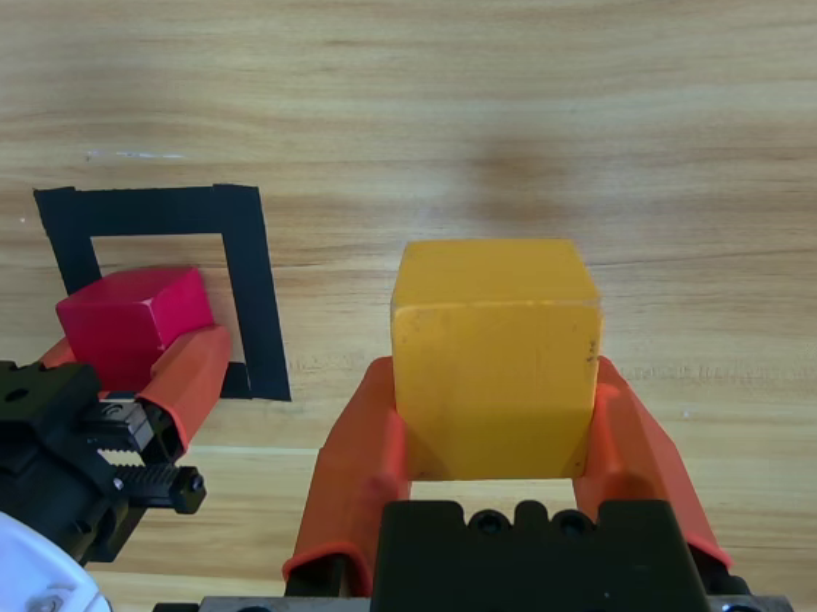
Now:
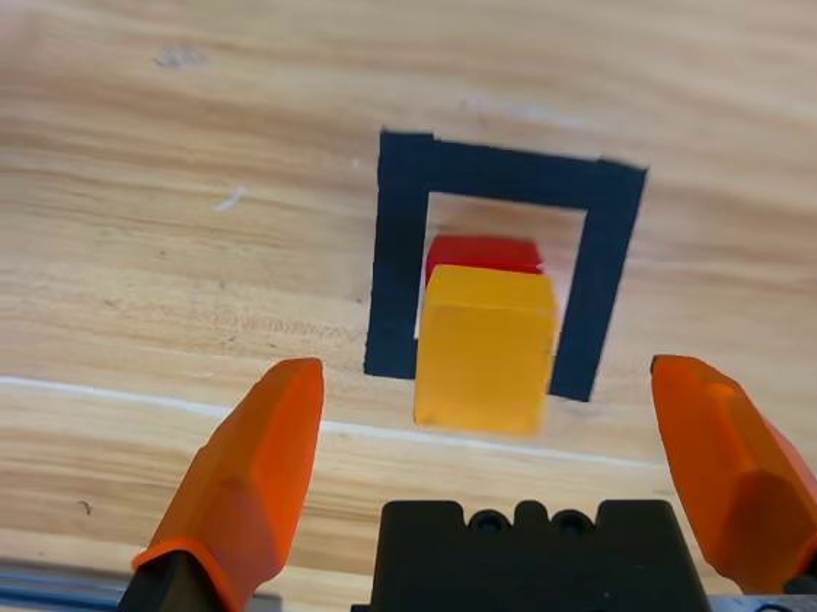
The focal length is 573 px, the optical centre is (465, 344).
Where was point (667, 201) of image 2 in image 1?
[287, 213]
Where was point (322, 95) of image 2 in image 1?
out of view
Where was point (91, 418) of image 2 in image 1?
out of view
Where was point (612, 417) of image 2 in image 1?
[315, 412]
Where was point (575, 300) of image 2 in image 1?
[244, 311]
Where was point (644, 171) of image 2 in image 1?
[255, 188]
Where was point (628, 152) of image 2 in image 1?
[236, 174]
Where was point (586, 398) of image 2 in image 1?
[288, 398]
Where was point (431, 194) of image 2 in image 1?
[93, 238]
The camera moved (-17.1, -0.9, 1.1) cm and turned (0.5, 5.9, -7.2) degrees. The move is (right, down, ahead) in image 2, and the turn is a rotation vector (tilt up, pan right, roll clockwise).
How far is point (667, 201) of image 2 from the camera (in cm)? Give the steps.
Same point in image 1: (287, 213)
Lens distortion: small
Corrected for the turn = (287, 213) rotated by (-0.5, -5.9, 7.2) degrees = (239, 188)
Parallax in x = 239 - 667 = -428 px
Pixels from centre = 239 - 465 = -226 px
Depth = (focal length * move right - pixels from centre * move ahead) / parallax = (573 * (-17.1) - (-226) * 1.1) / (-428) = (-9798.3 - (-248.6)) / (-428) = -9549.7 / (-428) = 22.3 cm
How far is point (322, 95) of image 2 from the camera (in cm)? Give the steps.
Same point in image 1: out of view, so can't triangulate
Depth by eye ≈ 21.1 cm
